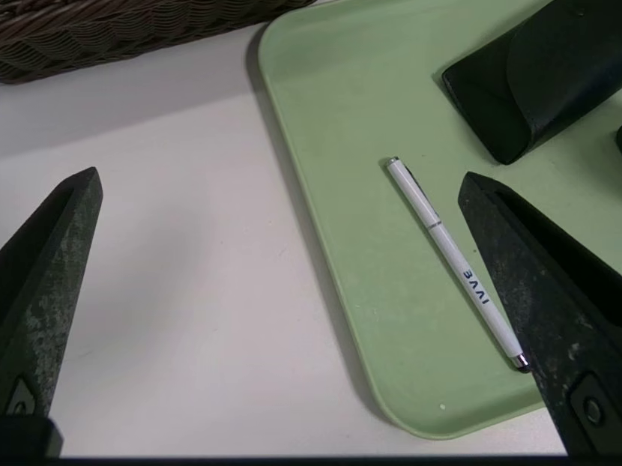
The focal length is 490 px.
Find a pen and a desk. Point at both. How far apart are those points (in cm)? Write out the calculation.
Pen: pixel (456, 260), depth ≈ 27.7 cm
Desk: pixel (183, 241), depth ≈ 28.8 cm
Gap across the image ≈ 15.9 cm
Depth gap = 28.8 - 27.7 = 1.1 cm
Total distance = √(gap across the image² + depth gap²) = √(15.9² + 1.1²) = 15.9 cm
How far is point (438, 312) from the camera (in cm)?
27.4
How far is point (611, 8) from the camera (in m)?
0.29
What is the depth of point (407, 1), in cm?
33.4
